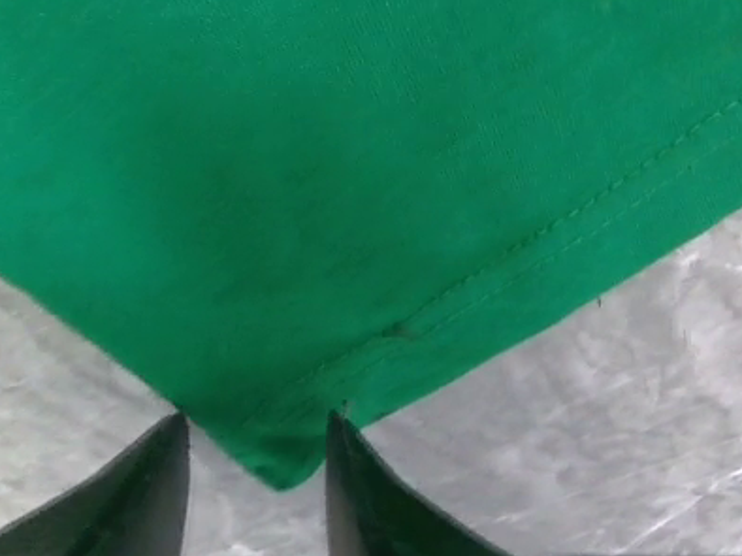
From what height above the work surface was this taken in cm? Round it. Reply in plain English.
The camera is at 11 cm.
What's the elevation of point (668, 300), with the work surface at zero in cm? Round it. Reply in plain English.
It's 0 cm up.
